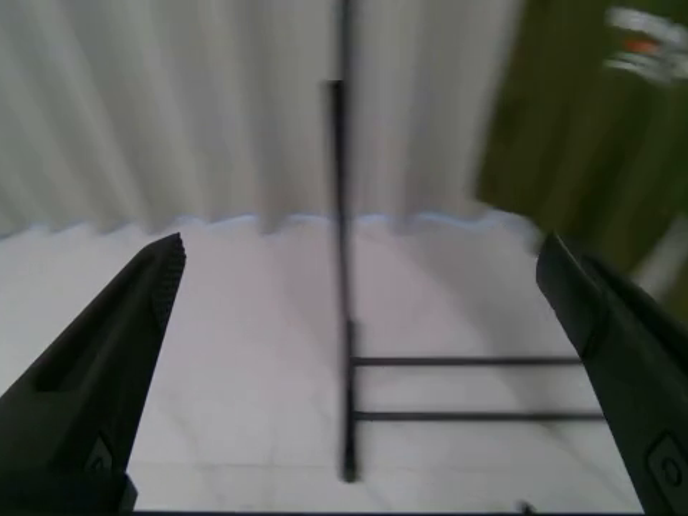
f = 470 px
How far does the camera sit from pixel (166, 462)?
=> 39.0 in or so.
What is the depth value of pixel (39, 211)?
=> It's about 56.7 in away.
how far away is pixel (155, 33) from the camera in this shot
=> I'd estimate 43.2 in.
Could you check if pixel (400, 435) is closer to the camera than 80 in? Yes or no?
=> yes
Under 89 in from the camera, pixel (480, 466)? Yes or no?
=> yes
